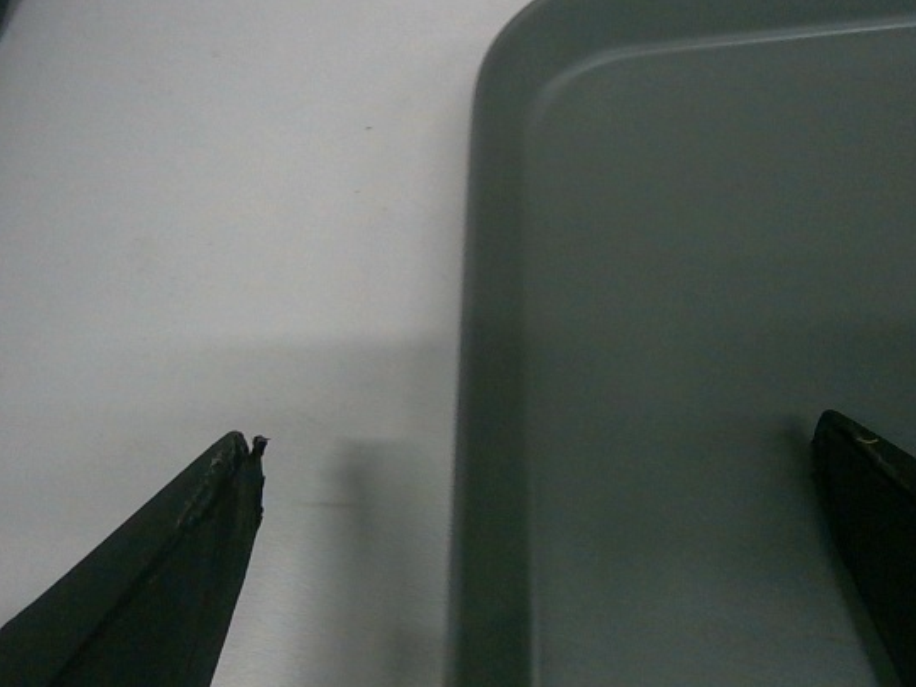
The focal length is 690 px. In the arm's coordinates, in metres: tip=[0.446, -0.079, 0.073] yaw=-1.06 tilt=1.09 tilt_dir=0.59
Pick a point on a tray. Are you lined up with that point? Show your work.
Tray: at (732, 214)
Spot straight below the gripper: (532, 465)
Offset right in the picture ≈ 0.040 m
Offset up in the picture ≈ 0.043 m
Picture right, in the arm's axes = (cos(yaw), sin(yaw)) = (cos(-1.06), sin(-1.06)) = (0.489, -0.872)
Picture up, in the arm's axes = (-sin(yaw), cos(yaw)) = (0.872, 0.489)
Move = offset right * picture right + offset up * picture up = 0.040 * (0.489, -0.872) + 0.043 * (0.872, 0.489) = (0.057, -0.014) m
New position = tip + move = (0.446, -0.079) + (0.057, -0.014) = (0.503, -0.093) m
Length of the move = sqrt(0.057^2 + (-0.014)^2) = 0.059 m
Lined up (within 0.02 m)? 0.059 >= 0.02, so no
